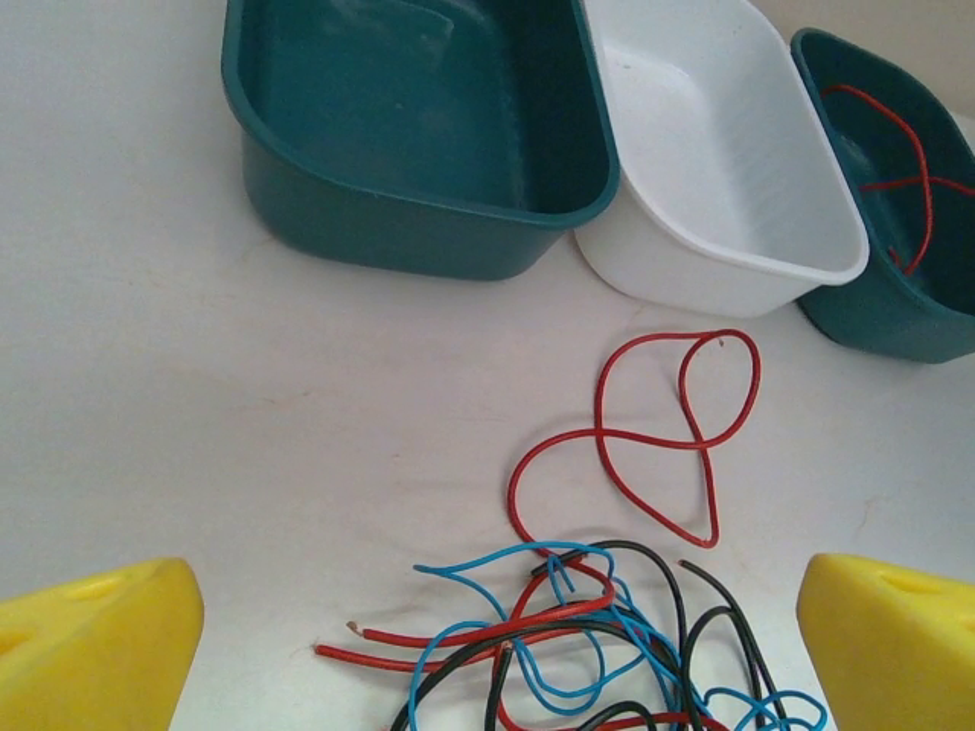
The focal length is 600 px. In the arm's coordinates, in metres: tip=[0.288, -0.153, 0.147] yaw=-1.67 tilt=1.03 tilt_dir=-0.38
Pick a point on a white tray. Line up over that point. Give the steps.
White tray: pixel (716, 153)
Where the gripper would land: (337, 651)
Gap right in the picture ~ 0.222 m
Gap up in the picture ~ 0.322 m
Picture right, in the arm's axes = (cos(yaw), sin(yaw)) = (cos(-1.67), sin(-1.67)) = (-0.099, -0.995)
Picture up, in the arm's axes = (-sin(yaw), cos(yaw)) = (0.995, -0.099)
Move = gap right * picture right + gap up * picture up = 0.222 * (-0.099, -0.995) + 0.322 * (0.995, -0.099) = (0.298, -0.253) m
New position = tip + move = (0.288, -0.153) + (0.298, -0.253) = (0.586, -0.406) m
Length of the move = sqrt(0.298**2 + (-0.253)**2) = 0.391 m
Lined up before moving (within 0.02 m)? 0.391 >= 0.02, so no
